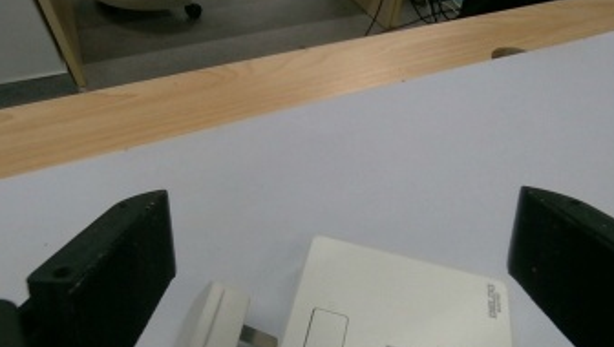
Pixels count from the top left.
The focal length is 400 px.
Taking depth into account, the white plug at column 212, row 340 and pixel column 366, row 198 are twelve centimetres apart.
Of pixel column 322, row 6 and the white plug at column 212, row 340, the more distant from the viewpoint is pixel column 322, row 6.
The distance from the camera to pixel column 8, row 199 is twenty-one centimetres.
